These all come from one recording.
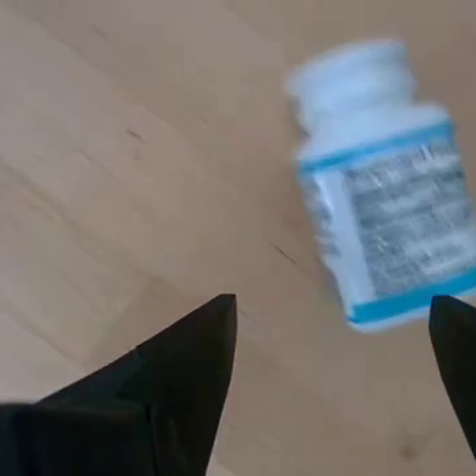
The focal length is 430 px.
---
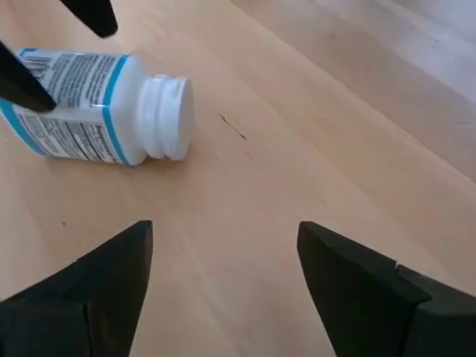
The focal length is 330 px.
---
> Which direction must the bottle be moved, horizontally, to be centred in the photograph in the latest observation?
right
